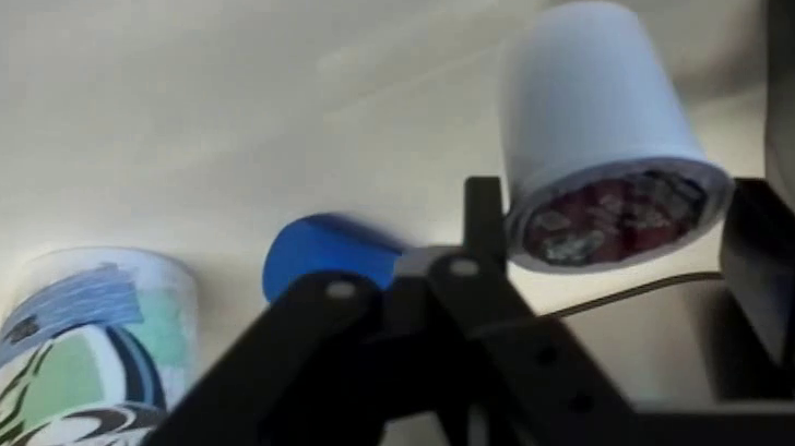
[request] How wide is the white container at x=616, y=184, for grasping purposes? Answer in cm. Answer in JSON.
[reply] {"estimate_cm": 3.8}
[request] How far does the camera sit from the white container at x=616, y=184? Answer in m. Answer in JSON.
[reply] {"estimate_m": 0.160}
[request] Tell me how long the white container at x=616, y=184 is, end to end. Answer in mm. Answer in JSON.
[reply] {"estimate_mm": 59}
